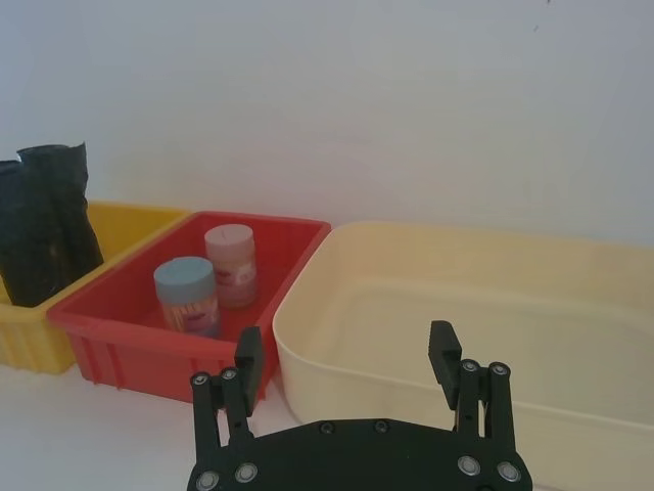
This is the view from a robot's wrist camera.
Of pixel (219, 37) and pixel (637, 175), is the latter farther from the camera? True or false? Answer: False
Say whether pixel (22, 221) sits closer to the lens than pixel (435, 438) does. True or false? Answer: False
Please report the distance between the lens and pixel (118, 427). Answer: Roughly 303 millimetres
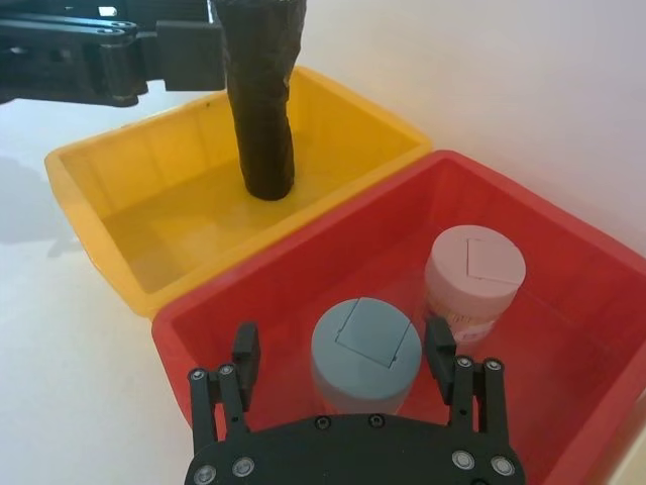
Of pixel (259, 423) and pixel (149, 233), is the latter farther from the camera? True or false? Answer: True
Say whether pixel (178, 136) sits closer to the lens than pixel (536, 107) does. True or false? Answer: False
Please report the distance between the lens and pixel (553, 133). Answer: Roughly 262 millimetres
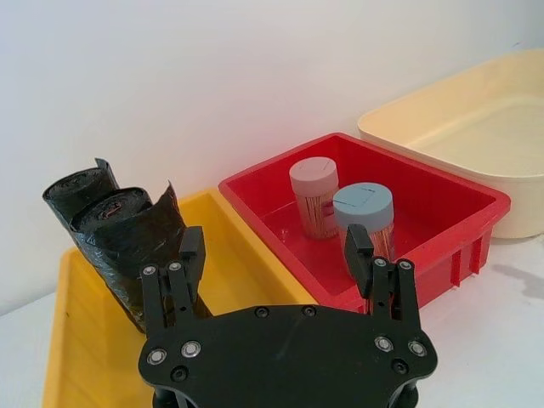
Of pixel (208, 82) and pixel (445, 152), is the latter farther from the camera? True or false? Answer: True
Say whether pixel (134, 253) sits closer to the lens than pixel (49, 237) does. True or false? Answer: True
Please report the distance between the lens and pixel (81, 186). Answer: Roughly 237 millimetres
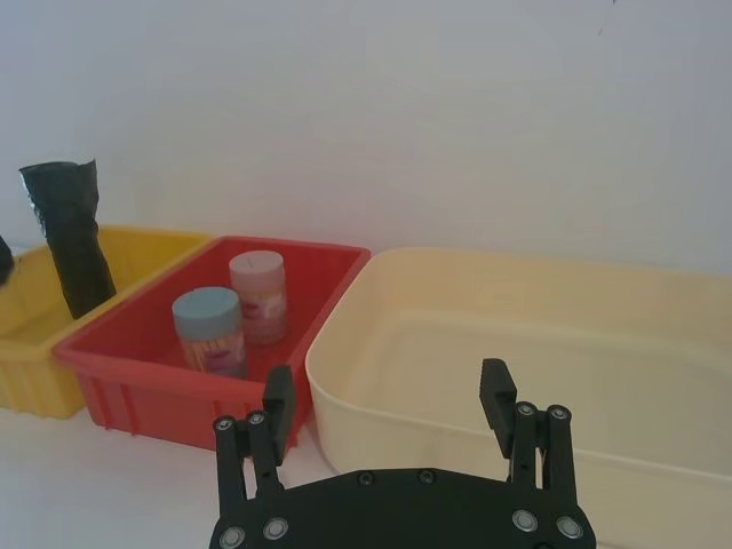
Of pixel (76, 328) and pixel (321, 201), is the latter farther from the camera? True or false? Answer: True
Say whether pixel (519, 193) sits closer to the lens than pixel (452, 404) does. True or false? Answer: False
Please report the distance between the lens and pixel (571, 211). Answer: Roughly 426 millimetres
